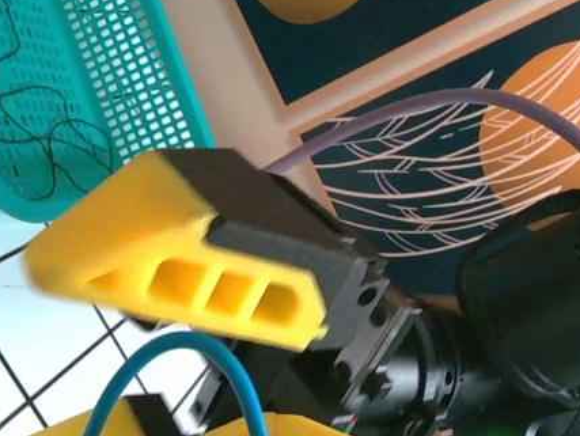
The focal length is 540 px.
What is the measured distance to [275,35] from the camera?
695 millimetres

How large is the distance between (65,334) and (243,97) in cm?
41.9

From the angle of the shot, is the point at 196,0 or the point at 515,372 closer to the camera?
the point at 515,372

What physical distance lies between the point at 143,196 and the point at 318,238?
39 millimetres

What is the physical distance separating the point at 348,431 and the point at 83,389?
1.080 ft

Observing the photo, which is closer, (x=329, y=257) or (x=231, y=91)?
(x=329, y=257)

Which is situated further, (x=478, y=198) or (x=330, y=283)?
(x=478, y=198)

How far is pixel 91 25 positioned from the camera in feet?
1.77

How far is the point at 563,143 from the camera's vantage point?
2.069ft

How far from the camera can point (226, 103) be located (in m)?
0.74

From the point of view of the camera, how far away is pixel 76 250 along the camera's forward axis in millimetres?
103

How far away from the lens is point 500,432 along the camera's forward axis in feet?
0.69

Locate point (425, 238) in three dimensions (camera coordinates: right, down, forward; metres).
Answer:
(0.179, 0.027, 0.717)

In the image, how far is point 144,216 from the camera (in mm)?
106

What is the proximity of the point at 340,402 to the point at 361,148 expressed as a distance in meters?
0.58

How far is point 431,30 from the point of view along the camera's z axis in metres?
0.64

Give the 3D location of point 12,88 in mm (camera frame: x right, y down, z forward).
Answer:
(-242, -113, 462)

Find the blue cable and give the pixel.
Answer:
(193,341)
